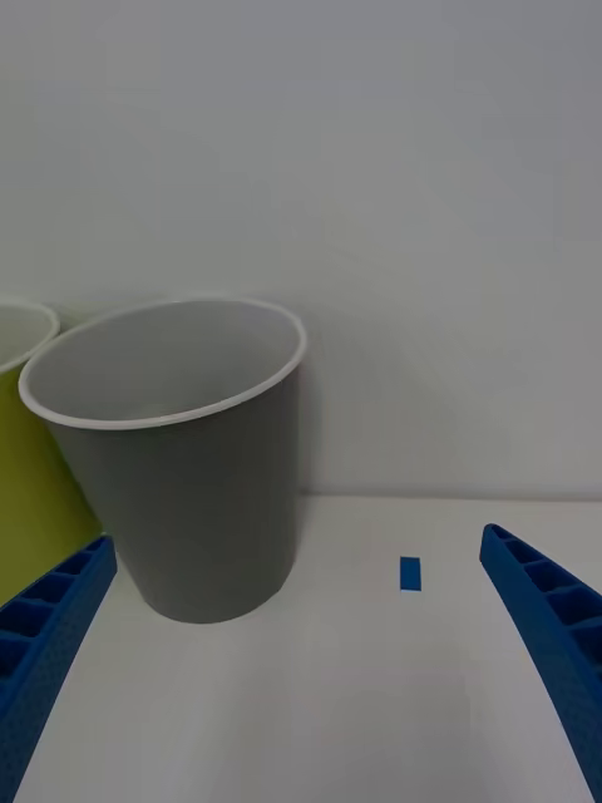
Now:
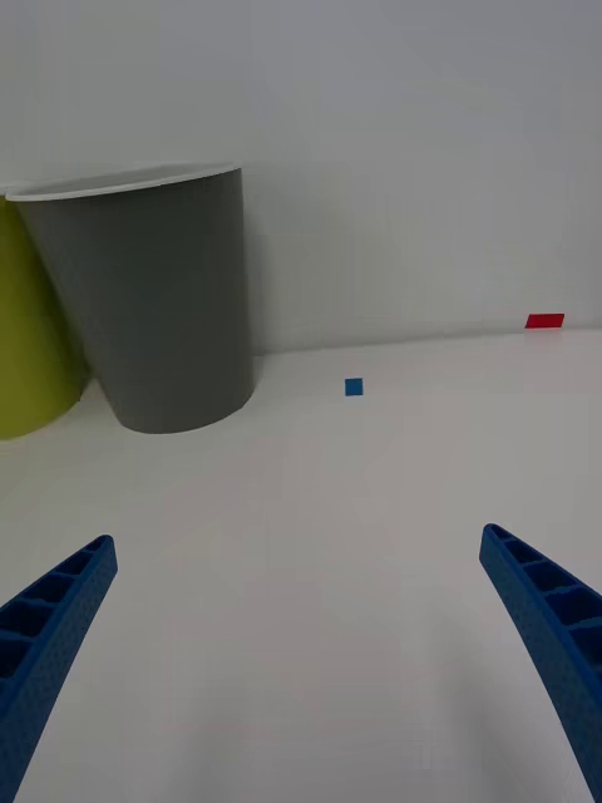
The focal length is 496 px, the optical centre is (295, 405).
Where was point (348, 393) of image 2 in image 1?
[402, 584]
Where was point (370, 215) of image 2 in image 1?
[448, 369]
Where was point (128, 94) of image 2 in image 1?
[173, 221]
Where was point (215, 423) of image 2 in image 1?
[247, 614]
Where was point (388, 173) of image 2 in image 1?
[475, 329]
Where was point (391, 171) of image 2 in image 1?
[480, 326]
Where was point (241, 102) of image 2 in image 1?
[306, 239]
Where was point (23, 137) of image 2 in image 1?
[51, 255]
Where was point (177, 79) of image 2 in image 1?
[231, 209]
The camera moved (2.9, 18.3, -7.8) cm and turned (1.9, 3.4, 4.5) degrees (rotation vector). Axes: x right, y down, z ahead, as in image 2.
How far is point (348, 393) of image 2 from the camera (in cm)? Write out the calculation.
In image 1: (402, 584)
Lens distortion: small
With the camera's turn undone = (402, 584) rotated by (-1.9, -3.4, -4.5) degrees = (387, 593)
Shift in y = 593 - 393 = 200 px
Pixels from centre = 593 - 405 = 188 px
Depth = (focal length * move down - pixels from centre * move ahead) / shift = (496 * 18.3 - 188 * (-7.8)) / 200 = (9076.8 - (-1466.4)) / 200 = 10543.2 / 200 = 52.7 cm
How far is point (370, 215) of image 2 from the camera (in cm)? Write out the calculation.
In image 1: (448, 369)
Lens distortion: small
With the camera's turn undone = (448, 369) rotated by (-1.9, -3.4, -4.5) degrees = (413, 375)
Shift in y = 375 - 215 = 160 px
Pixels from centre = 375 - 405 = -30 px
Depth = (focal length * move down - pixels from centre * move ahead) / shift = (496 * 18.3 - (-30) * (-7.8)) / 160 = (9076.8 - 234) / 160 = 8842.8 / 160 = 55.3 cm
